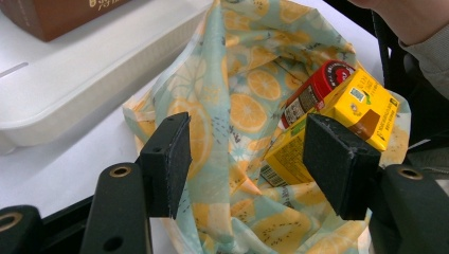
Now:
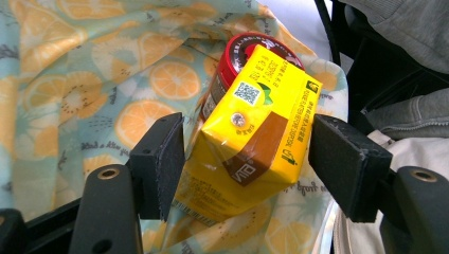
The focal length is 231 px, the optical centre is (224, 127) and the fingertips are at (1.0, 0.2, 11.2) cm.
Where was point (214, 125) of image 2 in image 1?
[340, 106]
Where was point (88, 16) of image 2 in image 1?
[234, 28]
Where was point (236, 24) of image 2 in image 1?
[322, 52]
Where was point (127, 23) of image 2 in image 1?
[258, 37]
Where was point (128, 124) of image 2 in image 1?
[232, 107]
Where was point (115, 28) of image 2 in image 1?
[252, 38]
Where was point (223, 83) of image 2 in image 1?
[315, 91]
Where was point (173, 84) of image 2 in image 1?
[262, 87]
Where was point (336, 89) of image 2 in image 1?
[402, 112]
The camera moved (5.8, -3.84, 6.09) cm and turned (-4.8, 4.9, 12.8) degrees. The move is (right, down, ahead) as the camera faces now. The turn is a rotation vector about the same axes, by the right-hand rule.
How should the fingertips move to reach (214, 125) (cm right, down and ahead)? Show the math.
Same point in image 1: (340, 106)
Lens distortion: small
Corrected for the turn = (340, 106) rotated by (4.8, -4.9, -12.8) degrees = (309, 65)
Disparity in x = 309 − 214 = 95 px
Pixels from centre = 309 − 224 = 85 px
Depth = (focal length × move right − pixels from centre × move ahead) / disparity = (231 × 5.8 − 85 × 6.09) / 95 = (1339.8 − 517.65) / 95 = 822.15 / 95 = 8.7 cm
Right of the camera = (x − centre x) × depth / focal length = (214 − 224) × 8.7 / 231 = -0.4 cm
Down from the camera = (y − centre y) × depth / focal length = (125 − 127) × 8.7 / 231 = -0.1 cm
Offset = (right, down, depth) − fingertips = (-0.4, -0.1, 8.7) − (1.0, 0.2, 11.2) = (-1.4, -0.3, -2.5) cm
Between the fingers? yes
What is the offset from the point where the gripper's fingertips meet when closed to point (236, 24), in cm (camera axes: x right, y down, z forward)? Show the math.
Same point in image 1: (322, 52)
Lens distortion: small
Corrected for the turn = (322, 52) rotated by (4.8, -4.9, -12.8) degrees = (282, 15)
Disparity in x = 282 − 236 = 46 px
Pixels from centre = 282 − 224 = 58 px
Depth = (focal length × move right − pixels from centre × move ahead) / disparity = (231 × 5.8 − 58 × 6.09) / 46 = (1339.8 − 353.22) / 46 = 986.58 / 46 = 21.4 cm
Right of the camera = (x − centre x) × depth / focal length = (236 − 224) × 21.4 / 231 = 1.1 cm
Down from the camera = (y − centre y) × depth / focal length = (24 − 127) × 21.4 / 231 = -9.5 cm
Offset = (right, down, depth) − fingertips = (1.1, -9.5, 21.4) − (1.0, 0.2, 11.2) = (0.1, -9.7, 10.2) cm
Between the fingers? no
